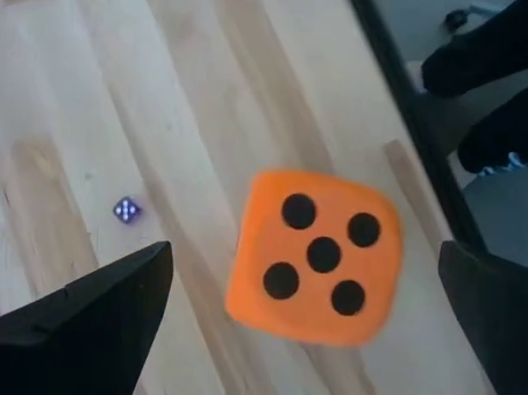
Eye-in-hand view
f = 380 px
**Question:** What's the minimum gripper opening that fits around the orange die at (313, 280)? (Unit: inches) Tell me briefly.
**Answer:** Probably around 3.0 inches.

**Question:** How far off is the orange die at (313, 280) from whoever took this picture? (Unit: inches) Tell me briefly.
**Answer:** The camera is 6.8 inches from the orange die at (313, 280).

